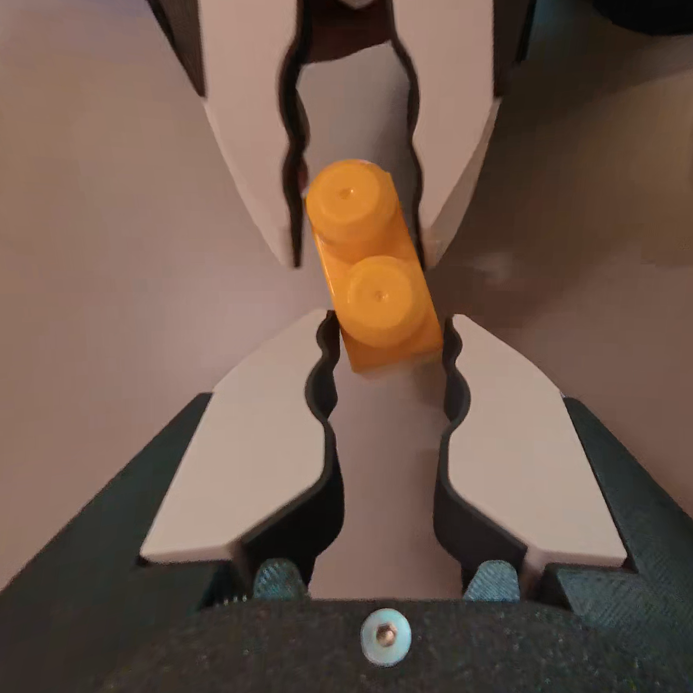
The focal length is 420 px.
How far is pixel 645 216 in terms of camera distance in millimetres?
185

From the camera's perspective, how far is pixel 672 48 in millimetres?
196

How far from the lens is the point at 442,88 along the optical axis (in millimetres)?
116

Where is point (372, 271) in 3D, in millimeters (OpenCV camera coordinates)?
(8, -21, 116)

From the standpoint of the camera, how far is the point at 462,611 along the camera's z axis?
0.050 m

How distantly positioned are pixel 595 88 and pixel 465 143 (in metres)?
0.143

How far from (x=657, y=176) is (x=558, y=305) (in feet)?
0.264

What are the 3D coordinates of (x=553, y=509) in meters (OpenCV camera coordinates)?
(0.035, 0.027, 0.065)

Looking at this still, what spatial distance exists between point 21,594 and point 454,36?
0.480 feet

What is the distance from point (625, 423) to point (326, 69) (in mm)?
246

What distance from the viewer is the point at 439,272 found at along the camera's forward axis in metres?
0.205

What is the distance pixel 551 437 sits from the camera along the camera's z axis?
0.256 feet

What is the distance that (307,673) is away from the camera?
1.82 inches

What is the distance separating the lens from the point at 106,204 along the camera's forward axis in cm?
26.2

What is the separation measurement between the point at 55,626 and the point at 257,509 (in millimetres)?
27

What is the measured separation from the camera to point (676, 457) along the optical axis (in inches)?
6.44

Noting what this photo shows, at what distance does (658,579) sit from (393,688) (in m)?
0.040

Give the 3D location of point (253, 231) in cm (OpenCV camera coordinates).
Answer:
(-4.8, -6.3, 23.6)
